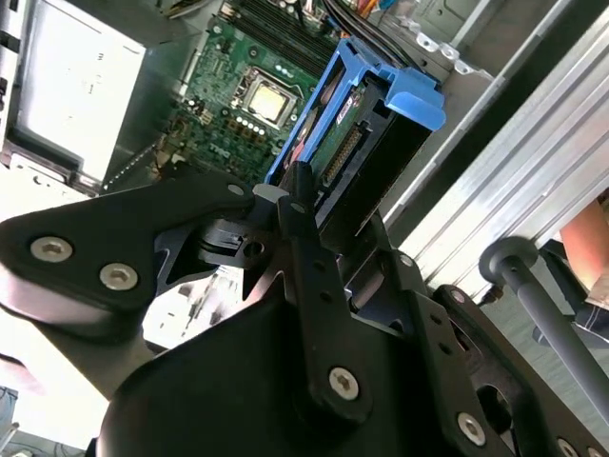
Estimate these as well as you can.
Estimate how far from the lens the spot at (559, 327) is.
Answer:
45.9cm
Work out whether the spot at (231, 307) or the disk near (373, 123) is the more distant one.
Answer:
the spot at (231, 307)
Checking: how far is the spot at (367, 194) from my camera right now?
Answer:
13.4cm
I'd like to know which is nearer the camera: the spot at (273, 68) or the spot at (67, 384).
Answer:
the spot at (67, 384)
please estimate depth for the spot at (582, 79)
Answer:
42.0cm
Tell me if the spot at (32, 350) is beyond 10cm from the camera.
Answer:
no
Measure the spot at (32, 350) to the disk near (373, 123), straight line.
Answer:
10.7cm
